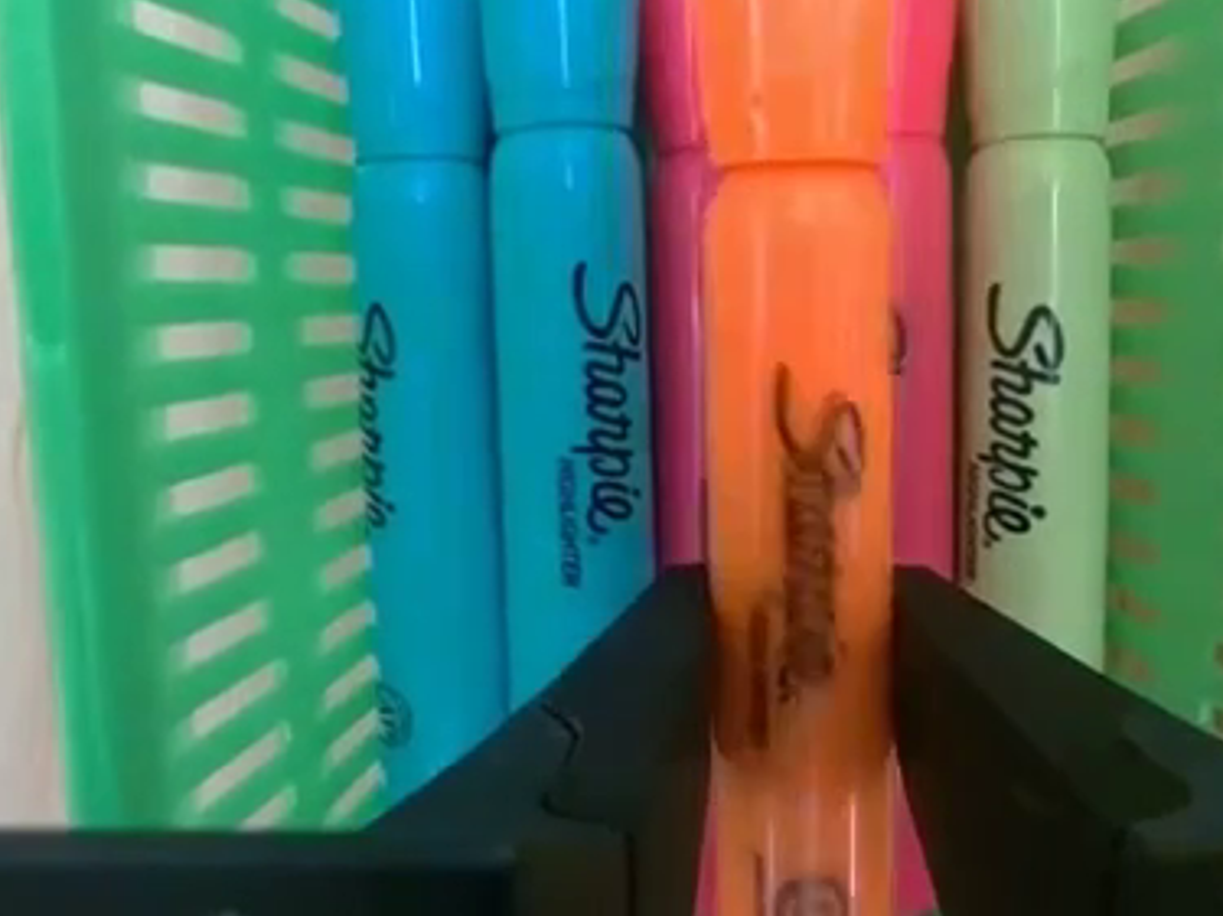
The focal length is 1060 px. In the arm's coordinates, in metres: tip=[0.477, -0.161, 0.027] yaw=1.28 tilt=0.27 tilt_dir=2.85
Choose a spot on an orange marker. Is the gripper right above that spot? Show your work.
Orange marker: at (797, 220)
Where the gripper would land: (797, 599)
Offset right in the image ≈ -0.002 m
Offset up in the image ≈ 0.036 m
Image right, in the arm's axes = (cos(yaw), sin(yaw)) = (cos(1.28), sin(1.28)) = (0.287, 0.958)
Image up, in the arm's axes = (-sin(yaw), cos(yaw)) = (-0.958, 0.287)
Move = offset right * image right + offset up * image up = -0.002 * (0.287, 0.958) + 0.036 * (-0.958, 0.287) = (-0.035, 0.008) m
Goal = tip + move = (0.477, -0.161) + (-0.035, 0.008) = (0.442, -0.153) m
Length of the move = sqrt((-0.035)^2 + 0.008^2) = 0.036 m
Lined up (within 0.02 m)? 0.036 >= 0.02, so no
